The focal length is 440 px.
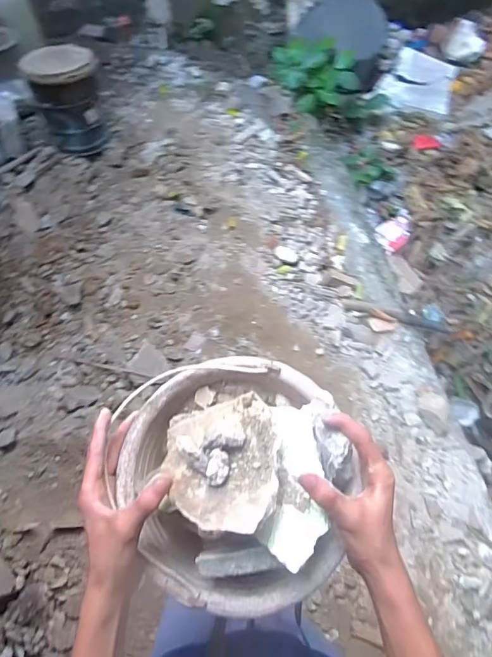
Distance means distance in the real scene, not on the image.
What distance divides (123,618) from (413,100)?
2728mm

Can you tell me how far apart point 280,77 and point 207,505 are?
238.1 cm

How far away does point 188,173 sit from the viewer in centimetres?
196.6

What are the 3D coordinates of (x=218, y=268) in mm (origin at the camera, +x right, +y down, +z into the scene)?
(-109, -240, 1750)

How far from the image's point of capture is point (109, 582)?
0.393 metres

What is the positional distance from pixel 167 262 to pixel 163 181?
1.381 feet

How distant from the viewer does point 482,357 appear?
1.854m

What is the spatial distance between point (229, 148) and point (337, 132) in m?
0.706

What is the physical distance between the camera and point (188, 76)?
225.7 centimetres

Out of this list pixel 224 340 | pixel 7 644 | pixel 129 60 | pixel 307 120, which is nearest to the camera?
pixel 7 644

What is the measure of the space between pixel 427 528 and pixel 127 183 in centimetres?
177.5

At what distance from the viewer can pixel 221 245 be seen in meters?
1.799

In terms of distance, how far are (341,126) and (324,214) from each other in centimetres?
78.8

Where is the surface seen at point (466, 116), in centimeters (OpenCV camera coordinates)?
(115.7, -111.3, 230.7)

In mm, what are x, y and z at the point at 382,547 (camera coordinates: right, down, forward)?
(121, 194, 389)

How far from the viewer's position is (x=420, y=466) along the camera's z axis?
149.3cm

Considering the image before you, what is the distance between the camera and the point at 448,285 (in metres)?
2.041

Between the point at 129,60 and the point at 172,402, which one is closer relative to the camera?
the point at 172,402

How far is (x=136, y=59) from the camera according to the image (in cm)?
231.5

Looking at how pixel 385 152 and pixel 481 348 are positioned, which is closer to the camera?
pixel 481 348

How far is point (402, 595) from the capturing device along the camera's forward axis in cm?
38.5

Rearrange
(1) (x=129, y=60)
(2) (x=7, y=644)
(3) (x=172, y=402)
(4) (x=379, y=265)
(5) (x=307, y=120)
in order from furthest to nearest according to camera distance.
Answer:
1. (1) (x=129, y=60)
2. (5) (x=307, y=120)
3. (4) (x=379, y=265)
4. (2) (x=7, y=644)
5. (3) (x=172, y=402)

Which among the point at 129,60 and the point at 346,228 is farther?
the point at 129,60
